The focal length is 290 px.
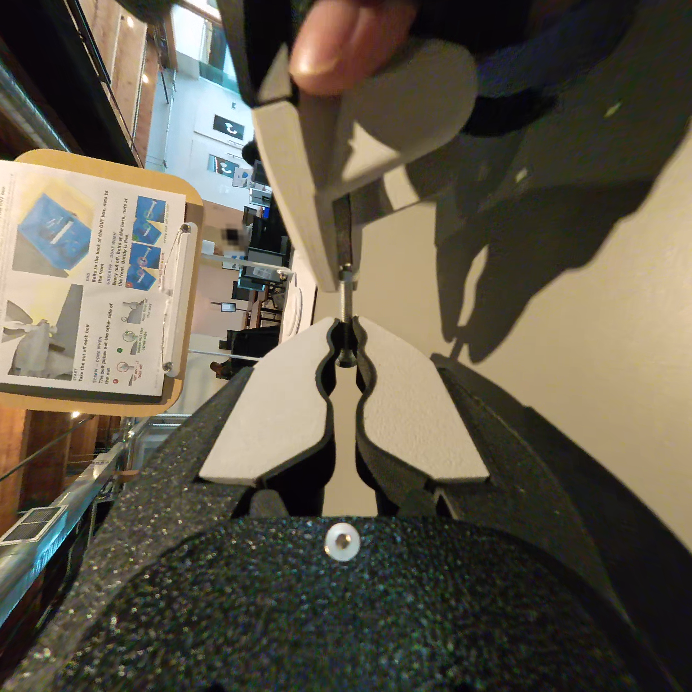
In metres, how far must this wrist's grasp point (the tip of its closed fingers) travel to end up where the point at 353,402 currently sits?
0.108

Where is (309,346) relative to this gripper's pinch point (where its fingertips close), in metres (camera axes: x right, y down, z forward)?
(-0.013, 0.010, -0.038)

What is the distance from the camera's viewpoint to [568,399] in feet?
0.322

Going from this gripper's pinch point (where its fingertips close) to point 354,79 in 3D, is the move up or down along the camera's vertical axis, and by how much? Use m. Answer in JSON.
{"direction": "up", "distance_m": 0.056}

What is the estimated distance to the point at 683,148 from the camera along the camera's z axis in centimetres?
8.1

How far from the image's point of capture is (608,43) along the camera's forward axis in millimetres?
101

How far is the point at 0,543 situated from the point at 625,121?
15.705 feet

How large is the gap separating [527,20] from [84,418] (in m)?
6.469

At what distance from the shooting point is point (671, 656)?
7.1 cm

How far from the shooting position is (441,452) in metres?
0.070

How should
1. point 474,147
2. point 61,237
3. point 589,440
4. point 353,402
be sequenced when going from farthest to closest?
point 61,237, point 353,402, point 474,147, point 589,440

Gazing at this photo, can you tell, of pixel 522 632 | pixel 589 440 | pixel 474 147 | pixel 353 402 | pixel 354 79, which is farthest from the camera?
pixel 353 402

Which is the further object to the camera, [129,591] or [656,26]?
[656,26]

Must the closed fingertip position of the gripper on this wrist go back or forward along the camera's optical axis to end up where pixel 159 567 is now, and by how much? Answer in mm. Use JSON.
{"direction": "back", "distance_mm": 97}

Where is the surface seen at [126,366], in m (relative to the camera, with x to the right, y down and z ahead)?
(-0.298, 0.027, 0.394)

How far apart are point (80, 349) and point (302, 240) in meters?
0.442

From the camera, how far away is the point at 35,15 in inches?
82.90

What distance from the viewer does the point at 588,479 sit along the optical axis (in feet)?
0.297

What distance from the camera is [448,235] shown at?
0.162 metres

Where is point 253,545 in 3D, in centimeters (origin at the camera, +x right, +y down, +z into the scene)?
(-1.6, 3.4, 4.9)

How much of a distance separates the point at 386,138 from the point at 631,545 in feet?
0.429

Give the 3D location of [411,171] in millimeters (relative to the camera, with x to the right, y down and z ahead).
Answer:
(27, -71, 119)

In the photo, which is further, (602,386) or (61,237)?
(61,237)

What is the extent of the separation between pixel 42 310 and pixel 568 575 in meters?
0.544

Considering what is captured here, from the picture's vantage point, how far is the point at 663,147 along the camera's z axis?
84 mm

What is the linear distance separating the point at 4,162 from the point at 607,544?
2.132 feet

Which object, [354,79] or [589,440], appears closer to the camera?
[354,79]
